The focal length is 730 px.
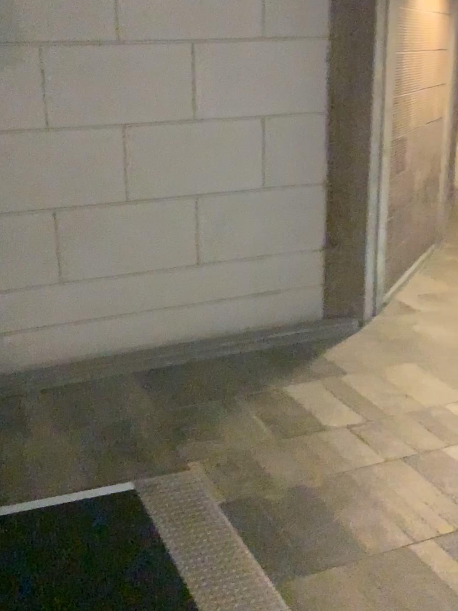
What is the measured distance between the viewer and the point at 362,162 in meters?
4.04

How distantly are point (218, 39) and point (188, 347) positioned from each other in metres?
1.66

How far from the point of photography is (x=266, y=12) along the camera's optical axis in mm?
3729

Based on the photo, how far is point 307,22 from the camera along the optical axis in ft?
12.6

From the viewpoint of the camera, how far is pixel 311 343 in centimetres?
412

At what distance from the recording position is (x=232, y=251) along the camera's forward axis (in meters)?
4.09

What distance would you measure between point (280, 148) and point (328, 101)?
38 cm

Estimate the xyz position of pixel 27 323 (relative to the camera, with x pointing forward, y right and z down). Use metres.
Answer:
(3.74, -1.05, 0.09)

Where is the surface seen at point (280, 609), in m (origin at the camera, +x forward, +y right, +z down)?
(2.19, 0.15, 0.88)

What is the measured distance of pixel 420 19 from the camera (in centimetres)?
482

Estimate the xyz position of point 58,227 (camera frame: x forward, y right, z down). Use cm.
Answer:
(365, -87, -40)

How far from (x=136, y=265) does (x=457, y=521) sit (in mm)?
2053

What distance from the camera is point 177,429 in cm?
324

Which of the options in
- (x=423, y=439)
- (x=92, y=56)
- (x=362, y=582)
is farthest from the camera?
(x=92, y=56)

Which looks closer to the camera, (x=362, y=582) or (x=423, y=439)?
(x=362, y=582)

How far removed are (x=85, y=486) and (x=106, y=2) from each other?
224 cm

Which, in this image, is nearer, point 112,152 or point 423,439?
point 423,439

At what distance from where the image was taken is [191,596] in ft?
7.32

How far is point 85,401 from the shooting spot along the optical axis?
3496 millimetres

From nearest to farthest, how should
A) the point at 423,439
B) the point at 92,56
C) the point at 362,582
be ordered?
the point at 362,582
the point at 423,439
the point at 92,56

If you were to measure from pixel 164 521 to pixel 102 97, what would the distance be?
206 cm

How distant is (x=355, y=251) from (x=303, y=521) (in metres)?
1.98
